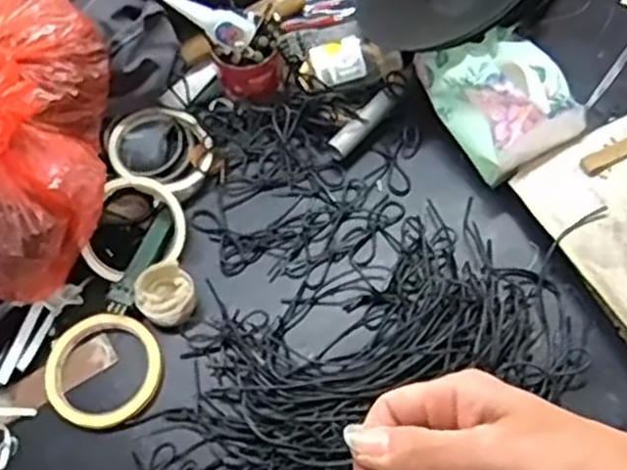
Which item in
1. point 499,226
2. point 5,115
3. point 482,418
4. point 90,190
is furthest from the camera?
point 499,226

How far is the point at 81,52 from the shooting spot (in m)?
0.615

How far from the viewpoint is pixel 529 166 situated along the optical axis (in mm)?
681

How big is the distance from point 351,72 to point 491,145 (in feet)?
0.495

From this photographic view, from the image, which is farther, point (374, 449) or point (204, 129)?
point (204, 129)

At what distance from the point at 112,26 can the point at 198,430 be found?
348mm

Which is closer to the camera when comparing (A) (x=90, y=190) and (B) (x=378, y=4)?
(A) (x=90, y=190)

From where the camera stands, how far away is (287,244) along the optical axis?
695 millimetres

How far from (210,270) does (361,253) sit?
0.441 ft

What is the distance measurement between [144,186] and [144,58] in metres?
0.113

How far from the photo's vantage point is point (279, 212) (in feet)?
2.337

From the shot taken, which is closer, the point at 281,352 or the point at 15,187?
the point at 15,187

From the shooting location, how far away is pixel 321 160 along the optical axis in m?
0.732

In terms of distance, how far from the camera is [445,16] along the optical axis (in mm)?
739

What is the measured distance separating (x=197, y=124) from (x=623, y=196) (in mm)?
387

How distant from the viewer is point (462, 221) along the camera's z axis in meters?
0.687

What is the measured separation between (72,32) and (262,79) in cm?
18.1

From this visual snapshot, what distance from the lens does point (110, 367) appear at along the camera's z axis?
663mm

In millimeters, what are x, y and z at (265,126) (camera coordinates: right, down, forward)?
(-45, -102, 742)

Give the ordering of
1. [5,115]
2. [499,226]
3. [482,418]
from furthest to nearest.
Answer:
[499,226]
[5,115]
[482,418]

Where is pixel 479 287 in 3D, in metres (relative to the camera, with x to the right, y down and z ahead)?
(0.138, 0.044, 0.650)

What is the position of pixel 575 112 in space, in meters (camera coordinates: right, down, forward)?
(0.224, -0.105, 0.666)

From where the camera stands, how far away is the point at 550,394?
1.999 feet
